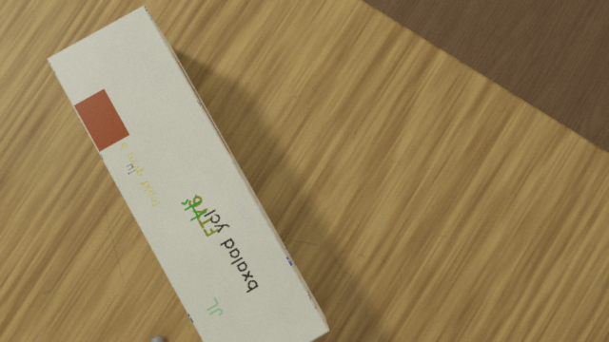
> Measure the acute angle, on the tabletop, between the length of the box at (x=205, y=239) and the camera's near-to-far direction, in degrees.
31 degrees
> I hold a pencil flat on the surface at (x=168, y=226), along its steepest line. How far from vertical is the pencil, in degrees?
90 degrees
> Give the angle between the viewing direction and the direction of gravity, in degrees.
6 degrees
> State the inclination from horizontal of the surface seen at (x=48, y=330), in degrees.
0 degrees
